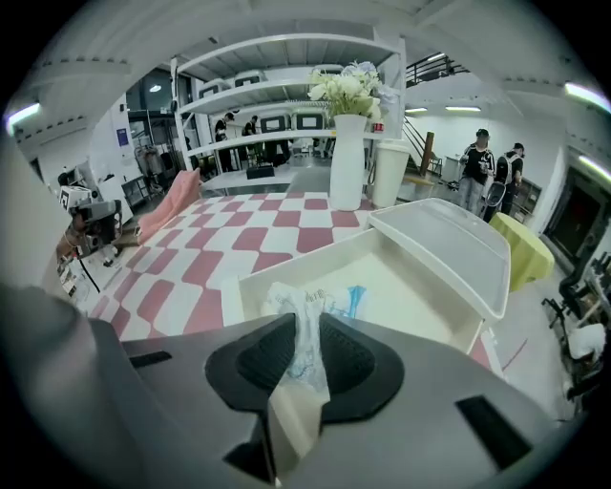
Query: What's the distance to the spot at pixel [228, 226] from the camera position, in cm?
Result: About 35.3 cm.
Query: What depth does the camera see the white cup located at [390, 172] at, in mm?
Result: It's roughly 321 mm from the lens.
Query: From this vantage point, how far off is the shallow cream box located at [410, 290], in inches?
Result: Close to 6.3 in.
